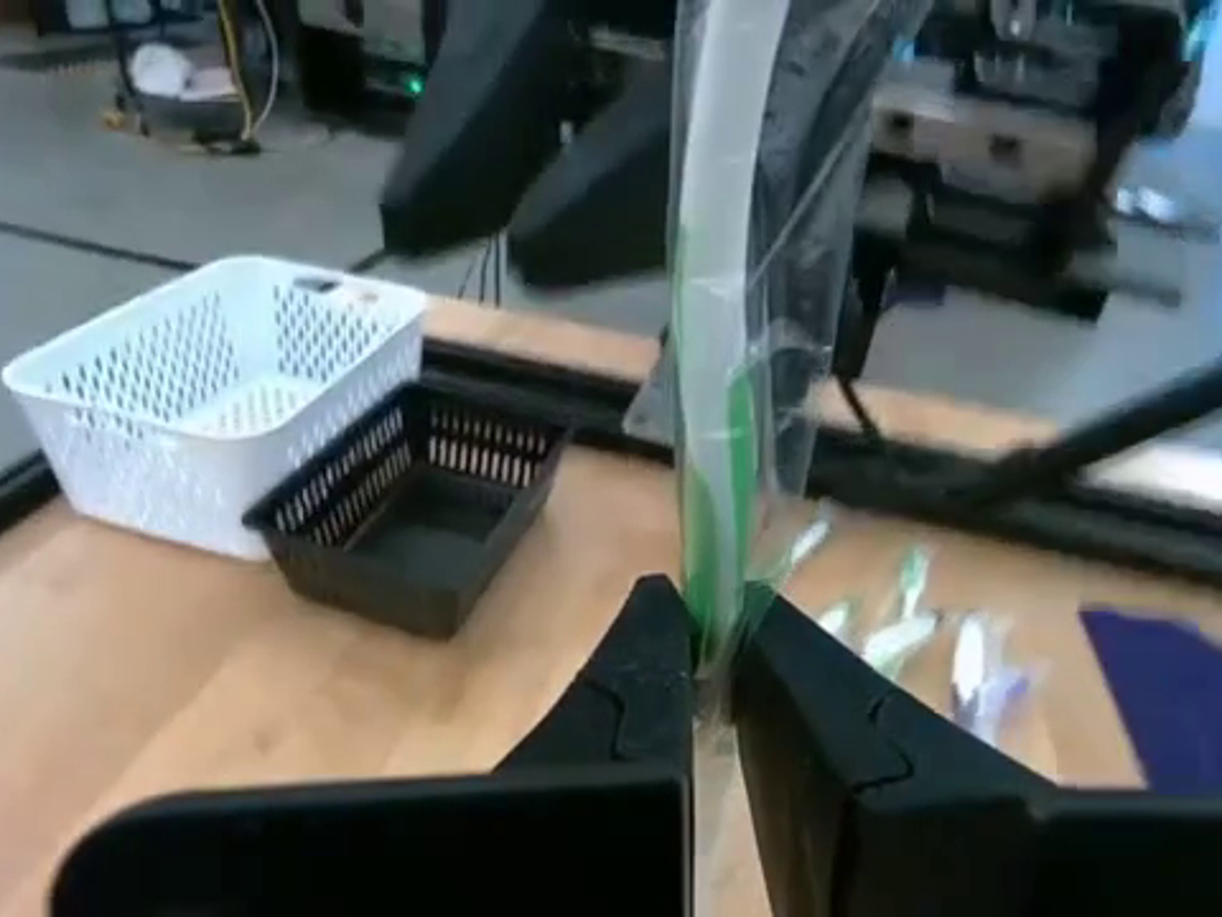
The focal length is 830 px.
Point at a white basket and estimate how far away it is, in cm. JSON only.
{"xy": [197, 390], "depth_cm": 52.2}
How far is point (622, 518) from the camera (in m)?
0.484
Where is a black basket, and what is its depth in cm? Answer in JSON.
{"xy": [393, 523], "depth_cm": 46.2}
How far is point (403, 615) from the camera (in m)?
0.382
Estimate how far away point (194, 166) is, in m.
3.559
